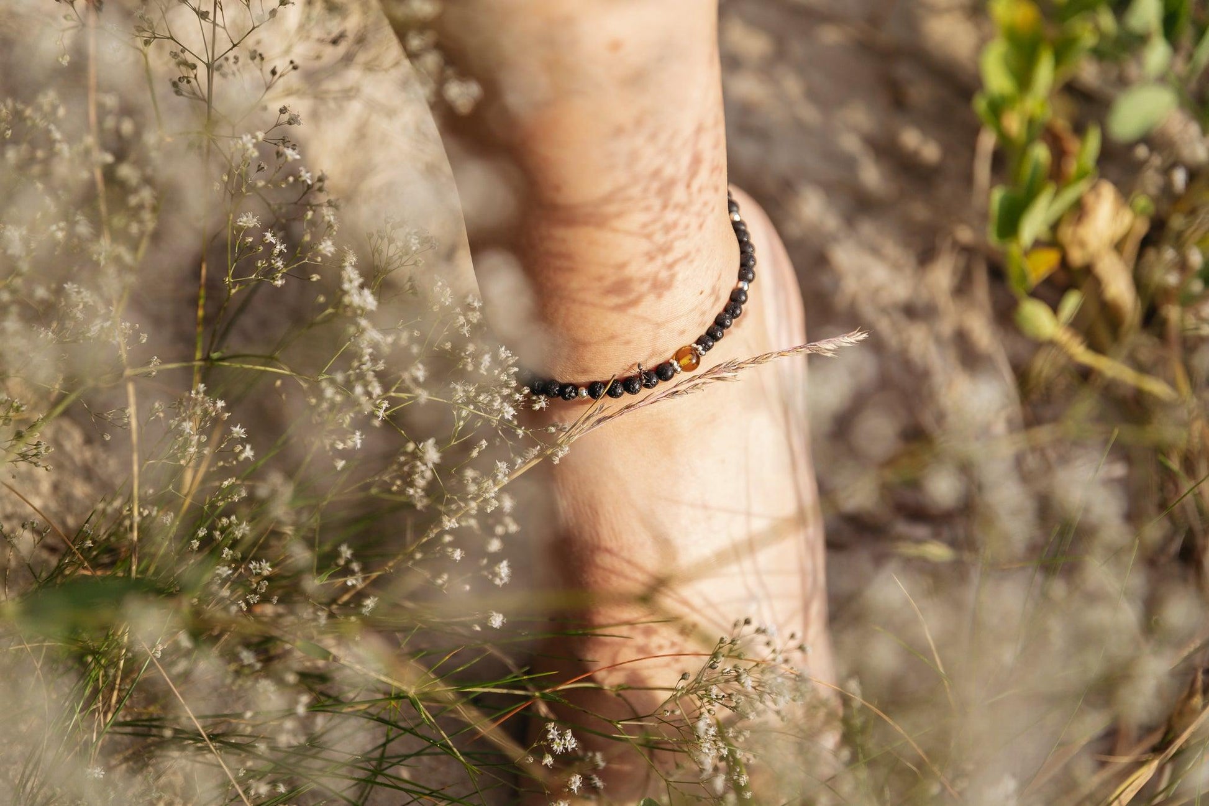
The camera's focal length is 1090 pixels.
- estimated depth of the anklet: 0.329 meters
